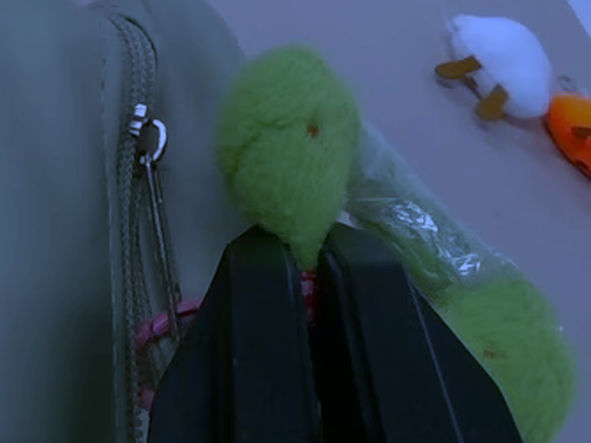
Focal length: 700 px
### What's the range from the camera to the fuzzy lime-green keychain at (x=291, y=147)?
Approximately 3.5 inches.

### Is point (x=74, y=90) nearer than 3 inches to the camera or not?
no

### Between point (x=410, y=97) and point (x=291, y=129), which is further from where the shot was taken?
Farther: point (x=410, y=97)

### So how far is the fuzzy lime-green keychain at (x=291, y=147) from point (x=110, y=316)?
It comes to 1.5 inches.

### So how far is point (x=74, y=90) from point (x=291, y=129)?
I get 1.7 inches.

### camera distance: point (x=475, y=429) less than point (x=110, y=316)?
yes

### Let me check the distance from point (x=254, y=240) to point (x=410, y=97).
Looks like 14.9 inches.

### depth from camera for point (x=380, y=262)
About 3.3 inches.

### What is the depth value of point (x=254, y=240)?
Roughly 3.5 inches from the viewpoint.

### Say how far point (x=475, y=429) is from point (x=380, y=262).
roughly 0.9 inches

